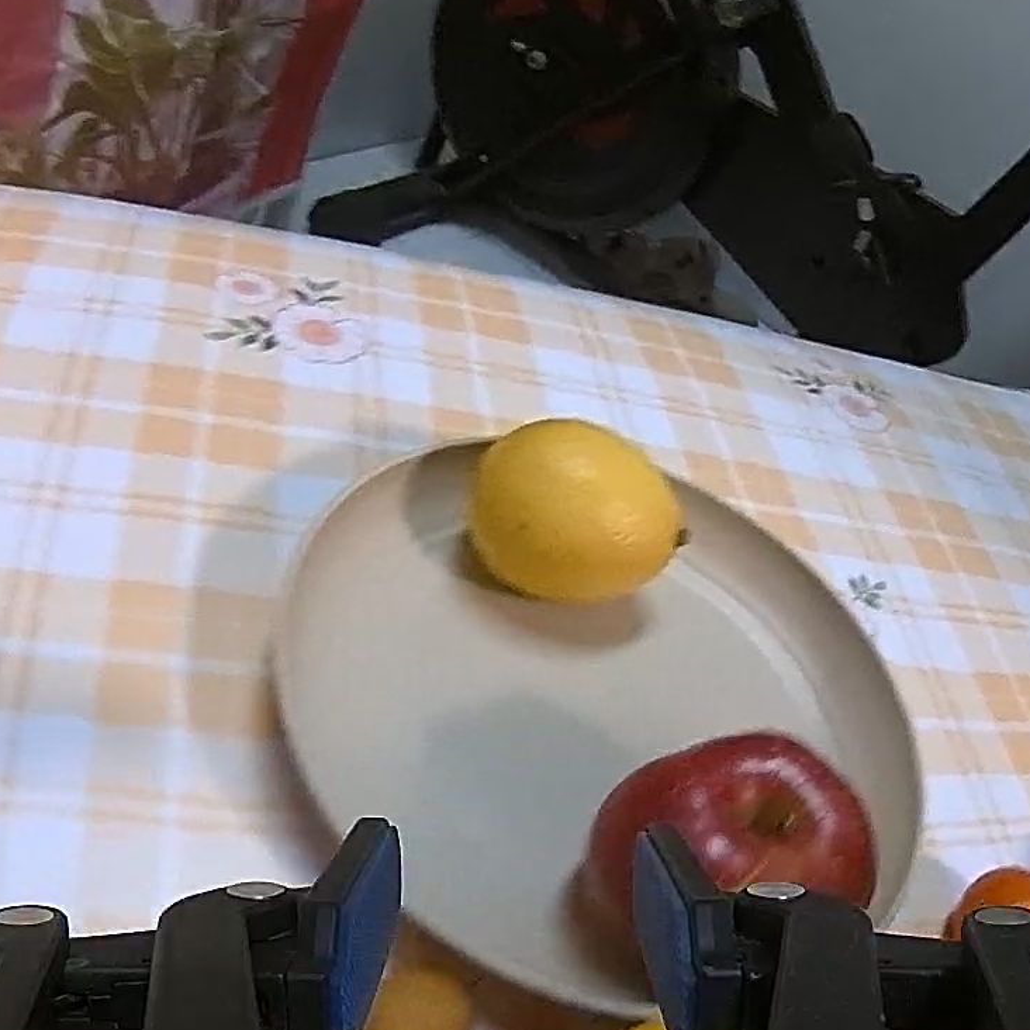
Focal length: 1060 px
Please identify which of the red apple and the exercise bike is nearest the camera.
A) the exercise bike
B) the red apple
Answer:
B
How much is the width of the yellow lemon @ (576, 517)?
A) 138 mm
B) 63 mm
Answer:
B
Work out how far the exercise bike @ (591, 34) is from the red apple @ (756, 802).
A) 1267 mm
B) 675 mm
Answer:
A
